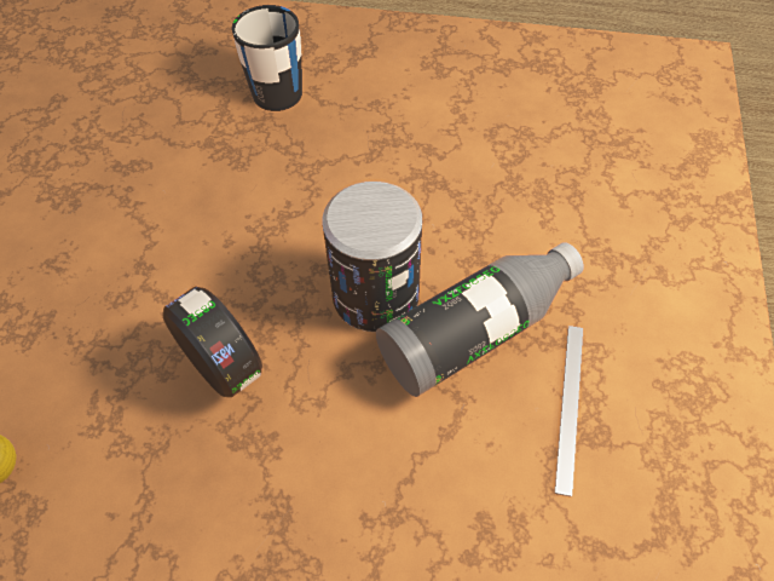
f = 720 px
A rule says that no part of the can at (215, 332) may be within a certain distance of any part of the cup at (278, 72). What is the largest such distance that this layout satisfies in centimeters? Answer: 25.6 cm
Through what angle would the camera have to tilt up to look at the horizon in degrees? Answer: 56°
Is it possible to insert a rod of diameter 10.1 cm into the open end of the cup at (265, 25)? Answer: Nope
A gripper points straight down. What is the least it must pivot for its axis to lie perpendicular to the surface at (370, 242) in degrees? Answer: 0°
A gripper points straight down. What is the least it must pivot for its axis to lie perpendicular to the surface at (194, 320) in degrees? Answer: 3°
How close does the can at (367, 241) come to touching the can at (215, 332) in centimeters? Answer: 8.2 cm
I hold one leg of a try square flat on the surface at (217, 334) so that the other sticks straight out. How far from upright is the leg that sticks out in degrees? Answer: 28°
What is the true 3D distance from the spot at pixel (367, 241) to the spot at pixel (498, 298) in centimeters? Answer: 11.3 cm
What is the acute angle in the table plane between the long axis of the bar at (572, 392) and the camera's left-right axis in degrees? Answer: 78°
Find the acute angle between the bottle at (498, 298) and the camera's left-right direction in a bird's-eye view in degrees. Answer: 34°
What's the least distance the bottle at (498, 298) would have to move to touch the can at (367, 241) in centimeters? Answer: 0.9 cm
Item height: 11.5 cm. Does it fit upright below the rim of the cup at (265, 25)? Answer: Nope
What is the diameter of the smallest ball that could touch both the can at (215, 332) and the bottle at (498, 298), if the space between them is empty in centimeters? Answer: 9.0 cm
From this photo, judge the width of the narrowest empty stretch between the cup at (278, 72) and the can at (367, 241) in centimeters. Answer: 21.0 cm
